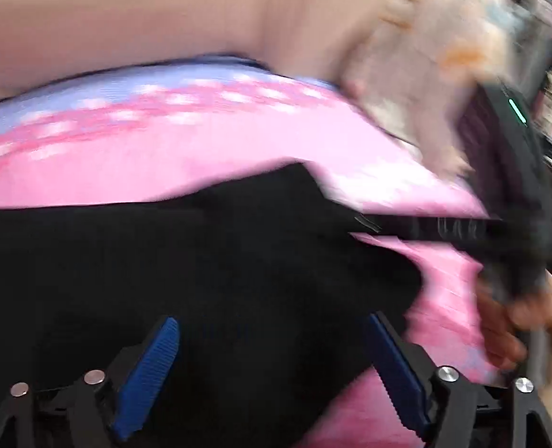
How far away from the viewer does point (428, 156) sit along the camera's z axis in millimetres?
555

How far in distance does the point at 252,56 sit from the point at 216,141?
1.002 feet

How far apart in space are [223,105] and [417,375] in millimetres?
429

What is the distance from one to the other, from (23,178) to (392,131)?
627mm

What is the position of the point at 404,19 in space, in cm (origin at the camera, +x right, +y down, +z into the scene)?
(23.2, -37.2, 39.5)

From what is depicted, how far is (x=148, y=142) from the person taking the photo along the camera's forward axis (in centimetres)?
31.0

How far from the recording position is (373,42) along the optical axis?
17.25 inches

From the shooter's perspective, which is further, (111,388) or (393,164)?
(393,164)

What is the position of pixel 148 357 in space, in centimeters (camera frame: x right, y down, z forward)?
(-4.2, 4.3, 8.2)

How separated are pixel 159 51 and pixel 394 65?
42.6cm

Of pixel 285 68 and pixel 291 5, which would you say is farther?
pixel 285 68

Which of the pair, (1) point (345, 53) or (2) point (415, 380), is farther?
(1) point (345, 53)

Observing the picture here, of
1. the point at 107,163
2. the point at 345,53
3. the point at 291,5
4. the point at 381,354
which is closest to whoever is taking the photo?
the point at 381,354

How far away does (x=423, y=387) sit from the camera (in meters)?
0.065

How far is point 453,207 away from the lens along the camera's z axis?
419 millimetres

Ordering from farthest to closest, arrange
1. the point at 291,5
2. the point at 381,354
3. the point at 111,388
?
the point at 291,5 > the point at 381,354 > the point at 111,388

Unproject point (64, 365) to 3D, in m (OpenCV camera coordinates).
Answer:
(-0.103, 0.068, 0.103)

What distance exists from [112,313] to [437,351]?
261 millimetres

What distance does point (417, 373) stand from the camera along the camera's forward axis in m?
0.070

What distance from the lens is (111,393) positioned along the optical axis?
0.061m

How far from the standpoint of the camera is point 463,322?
0.251m

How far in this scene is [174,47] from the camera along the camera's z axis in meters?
0.404

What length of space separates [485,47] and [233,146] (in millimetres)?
545
